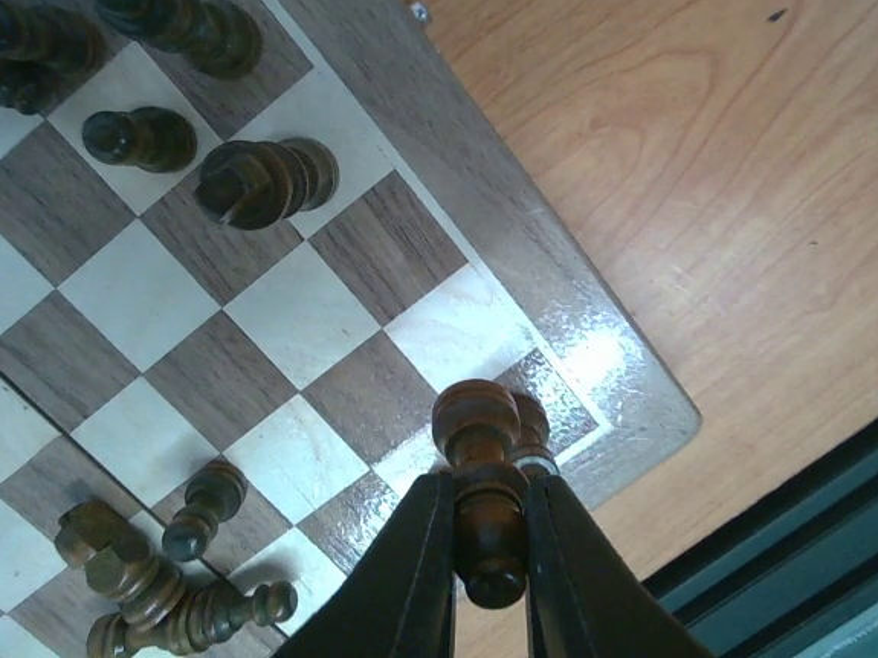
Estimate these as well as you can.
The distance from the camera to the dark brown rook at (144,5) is 3.9 inches.
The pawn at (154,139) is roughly 0.5 inches across.
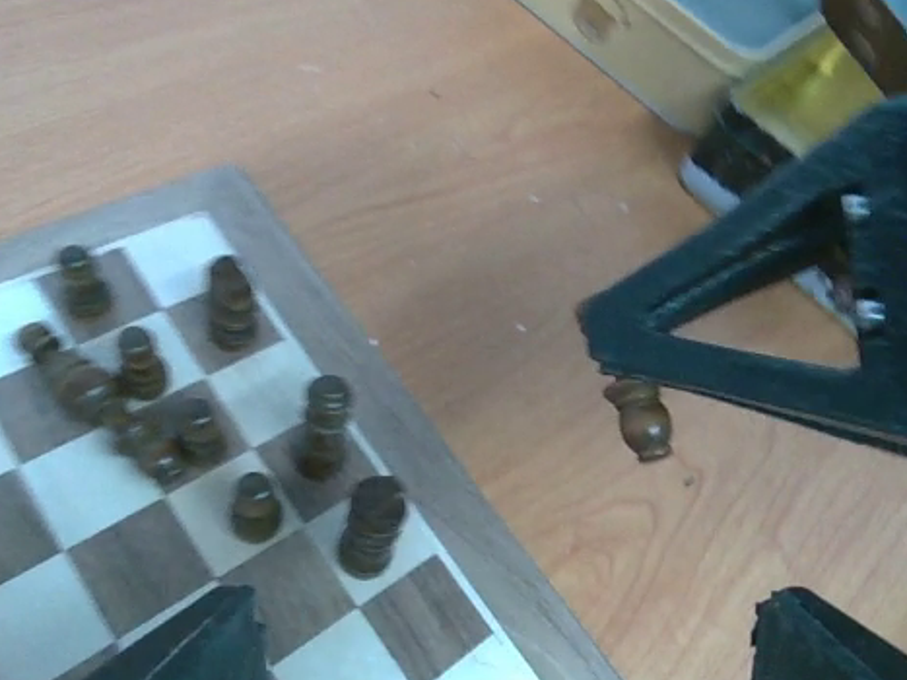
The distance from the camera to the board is 8.9 inches.
